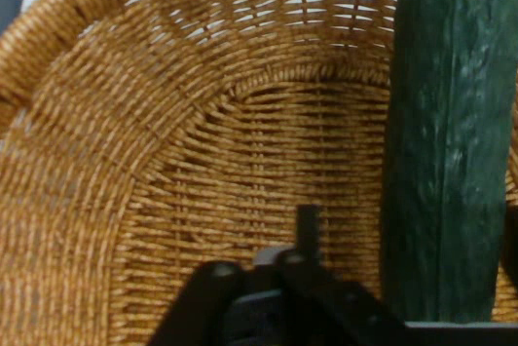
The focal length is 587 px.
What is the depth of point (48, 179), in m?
0.230
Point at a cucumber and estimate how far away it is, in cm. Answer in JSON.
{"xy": [458, 107], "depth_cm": 17.0}
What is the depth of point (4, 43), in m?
0.199
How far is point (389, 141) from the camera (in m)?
0.186
